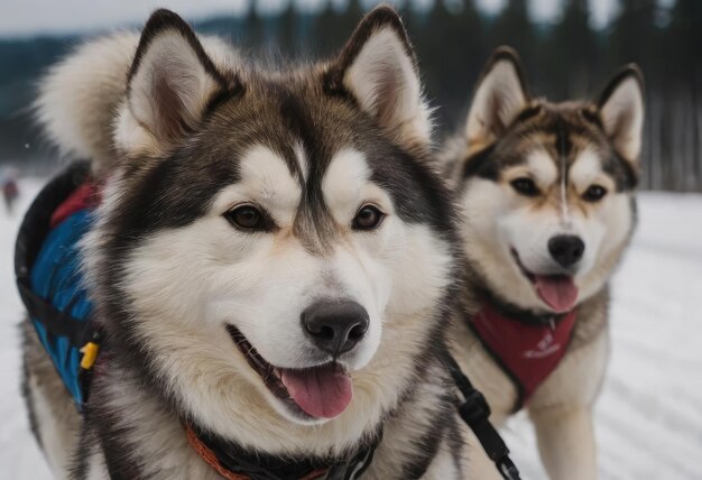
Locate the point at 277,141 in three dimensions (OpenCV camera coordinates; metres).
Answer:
(-0.18, -0.25, 1.81)

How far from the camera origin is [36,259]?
2838 millimetres

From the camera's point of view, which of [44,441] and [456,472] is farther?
[44,441]

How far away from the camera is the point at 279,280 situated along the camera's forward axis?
1623 mm

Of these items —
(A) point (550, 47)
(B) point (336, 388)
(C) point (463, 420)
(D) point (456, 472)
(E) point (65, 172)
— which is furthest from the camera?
(A) point (550, 47)

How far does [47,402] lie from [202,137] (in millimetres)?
1456

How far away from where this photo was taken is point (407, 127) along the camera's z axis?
2105 millimetres

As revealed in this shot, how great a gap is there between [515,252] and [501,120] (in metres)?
0.72

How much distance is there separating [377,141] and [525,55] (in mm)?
33133

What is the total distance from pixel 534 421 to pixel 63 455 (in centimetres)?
201

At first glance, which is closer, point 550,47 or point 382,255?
point 382,255

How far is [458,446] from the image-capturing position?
7.22 feet

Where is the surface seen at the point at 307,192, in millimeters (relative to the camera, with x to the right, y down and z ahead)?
(-108, -119, 1805)

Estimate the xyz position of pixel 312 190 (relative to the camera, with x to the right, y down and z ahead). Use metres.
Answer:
(-0.10, -0.12, 1.81)

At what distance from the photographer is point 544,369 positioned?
3092mm

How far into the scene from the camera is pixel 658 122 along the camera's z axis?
31484 mm

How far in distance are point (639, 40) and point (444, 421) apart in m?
31.7

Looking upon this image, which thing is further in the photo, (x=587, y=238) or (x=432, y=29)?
(x=432, y=29)

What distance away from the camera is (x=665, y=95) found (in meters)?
31.0

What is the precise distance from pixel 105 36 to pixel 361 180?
1805 millimetres

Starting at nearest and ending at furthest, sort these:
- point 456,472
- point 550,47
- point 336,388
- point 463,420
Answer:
point 336,388, point 456,472, point 463,420, point 550,47

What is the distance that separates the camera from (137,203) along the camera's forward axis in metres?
1.82

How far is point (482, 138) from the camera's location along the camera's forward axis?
11.7ft
